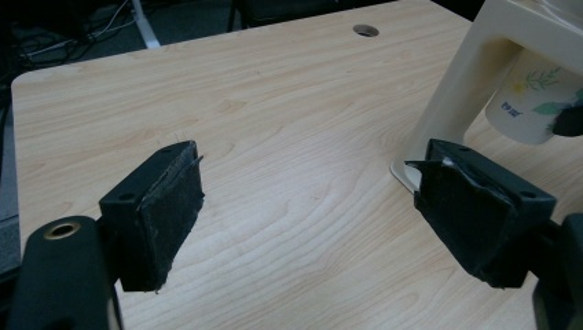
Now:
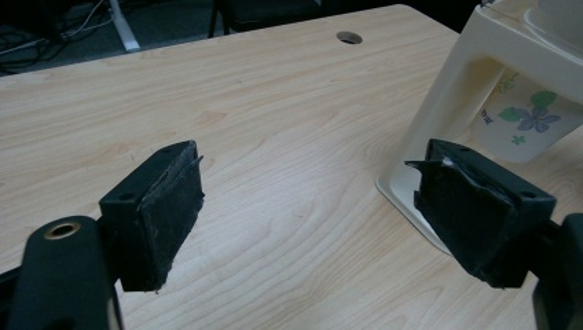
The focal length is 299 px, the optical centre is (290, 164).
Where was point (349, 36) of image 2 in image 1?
[366, 29]
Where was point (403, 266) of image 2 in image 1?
[417, 246]
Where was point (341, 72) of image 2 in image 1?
[357, 63]
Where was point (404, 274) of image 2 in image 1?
[418, 254]
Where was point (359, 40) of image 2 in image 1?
[376, 33]
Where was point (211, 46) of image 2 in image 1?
[230, 39]
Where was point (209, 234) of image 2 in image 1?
[230, 212]
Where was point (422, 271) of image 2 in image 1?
[436, 252]
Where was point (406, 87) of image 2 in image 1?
[422, 77]
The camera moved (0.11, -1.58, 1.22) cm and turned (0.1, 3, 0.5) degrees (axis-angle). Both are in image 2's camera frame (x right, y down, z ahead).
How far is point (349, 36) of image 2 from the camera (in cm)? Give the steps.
Match in image 1: (366, 29)
Lens distortion: small
Corrected for the turn = (366, 29) rotated by (-0.1, -3, -0.5) degrees = (348, 31)
Disparity in y = 31 - 36 = -5 px, too small to triangulate
Depth ≈ 55.5 cm
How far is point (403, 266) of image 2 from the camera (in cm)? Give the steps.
Match in image 1: (417, 246)
Lens distortion: small
Corrected for the turn = (417, 246) rotated by (-0.1, -3, -0.5) degrees = (400, 244)
Disparity in y = 244 - 266 = -22 px
Pixels from centre = 244 - 164 = 80 px
Depth = (focal length × move down - pixels from centre × move ahead) / disparity = (299 × (-1.58) - 80 × 1.22) / (-22) = (-472.42 - 97.6) / (-22) = -570.02 / (-22) = 25.9 cm
